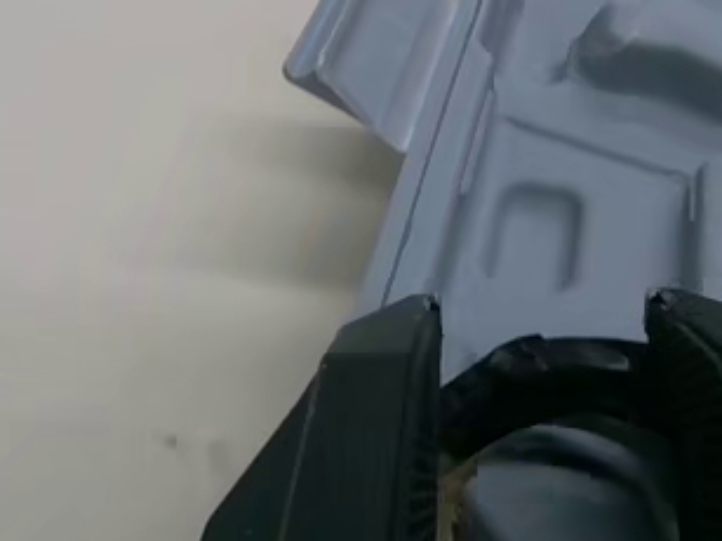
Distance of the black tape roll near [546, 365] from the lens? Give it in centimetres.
The black tape roll near [546, 365] sits about 11.1 cm away.
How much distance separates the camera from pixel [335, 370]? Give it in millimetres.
It's 83 mm away.
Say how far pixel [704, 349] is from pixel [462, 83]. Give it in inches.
They're about 3.0 in apart.
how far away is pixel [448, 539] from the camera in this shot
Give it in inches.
Close to 4.1 in.
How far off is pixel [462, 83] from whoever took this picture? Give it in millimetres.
Around 144 mm.
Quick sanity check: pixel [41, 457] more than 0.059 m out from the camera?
yes
